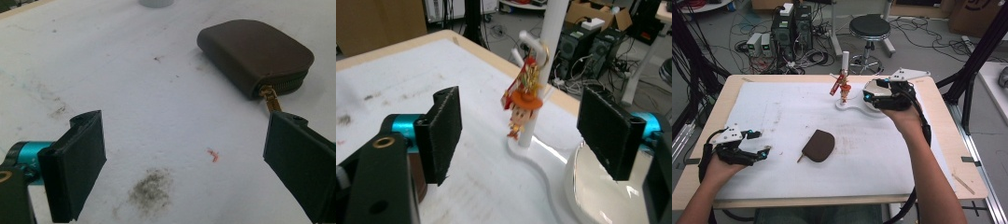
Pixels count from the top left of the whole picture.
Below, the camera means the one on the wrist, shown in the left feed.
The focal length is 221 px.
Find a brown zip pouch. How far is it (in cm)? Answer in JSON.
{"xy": [257, 55], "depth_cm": 21.6}
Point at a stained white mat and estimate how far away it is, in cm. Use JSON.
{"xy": [117, 75], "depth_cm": 23.7}
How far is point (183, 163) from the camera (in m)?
0.162
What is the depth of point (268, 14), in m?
0.365
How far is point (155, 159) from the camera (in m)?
0.164
